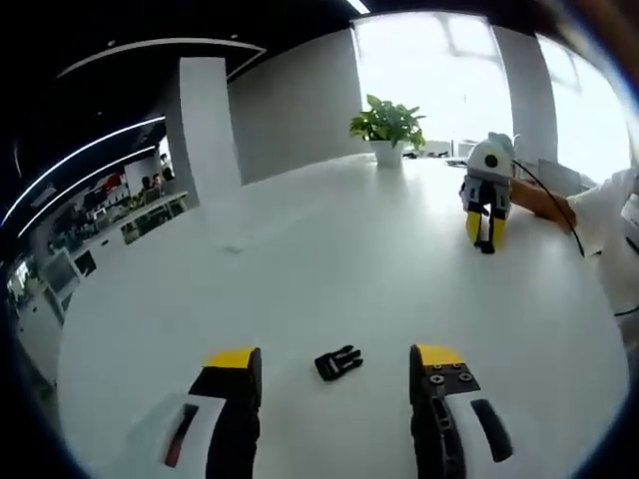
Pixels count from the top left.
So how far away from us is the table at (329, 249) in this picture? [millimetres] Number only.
291
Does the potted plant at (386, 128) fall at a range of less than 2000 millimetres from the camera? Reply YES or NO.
YES.
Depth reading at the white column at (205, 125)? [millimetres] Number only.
1913
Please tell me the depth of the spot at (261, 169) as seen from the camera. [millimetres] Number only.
3175
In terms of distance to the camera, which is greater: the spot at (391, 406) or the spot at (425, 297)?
spot at (425, 297)
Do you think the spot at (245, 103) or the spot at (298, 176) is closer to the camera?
spot at (298, 176)
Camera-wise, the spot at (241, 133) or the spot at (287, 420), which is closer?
spot at (287, 420)
